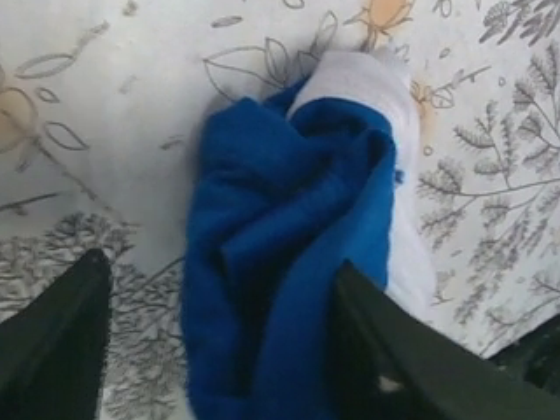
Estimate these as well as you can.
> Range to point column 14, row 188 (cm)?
Depth: 14 cm.
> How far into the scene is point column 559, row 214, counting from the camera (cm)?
About 31 cm from the camera.
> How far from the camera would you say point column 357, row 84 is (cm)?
Roughly 17 cm from the viewpoint.
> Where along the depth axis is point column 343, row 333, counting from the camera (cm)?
It's about 12 cm away.
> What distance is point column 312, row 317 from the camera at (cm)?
I'd estimate 14 cm.
